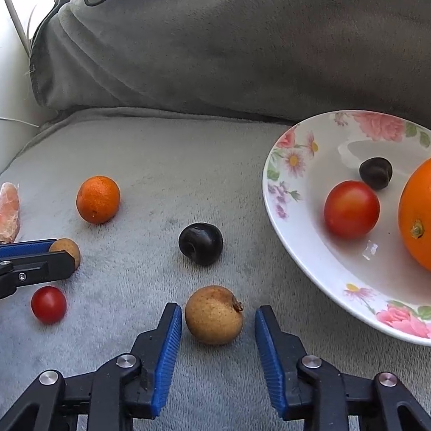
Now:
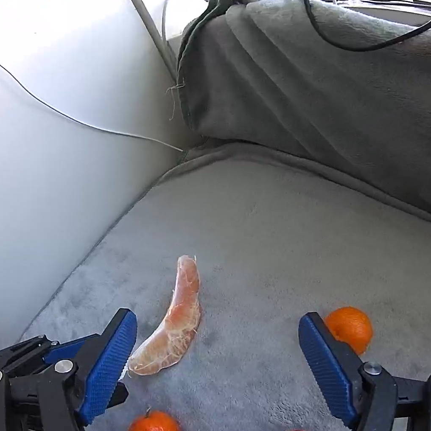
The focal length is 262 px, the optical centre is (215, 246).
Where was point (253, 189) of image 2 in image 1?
[77, 138]
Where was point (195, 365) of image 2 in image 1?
hidden
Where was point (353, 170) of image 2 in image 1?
[148, 101]
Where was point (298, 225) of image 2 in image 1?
[98, 150]
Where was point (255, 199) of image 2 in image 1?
[76, 143]
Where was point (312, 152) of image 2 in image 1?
[120, 98]
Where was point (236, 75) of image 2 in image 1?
[66, 54]
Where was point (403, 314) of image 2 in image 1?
[164, 183]
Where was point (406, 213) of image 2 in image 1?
[193, 119]
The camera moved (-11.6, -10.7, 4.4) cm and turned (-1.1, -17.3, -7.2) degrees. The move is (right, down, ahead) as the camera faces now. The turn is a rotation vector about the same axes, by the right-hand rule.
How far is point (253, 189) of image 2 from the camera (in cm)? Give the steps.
Match in image 1: (77, 138)
Lens distortion: too large to triangulate
Depth by eye: about 29.9 cm
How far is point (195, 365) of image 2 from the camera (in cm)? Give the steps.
Match in image 1: hidden, so can't triangulate
Depth by eye: about 19.6 cm
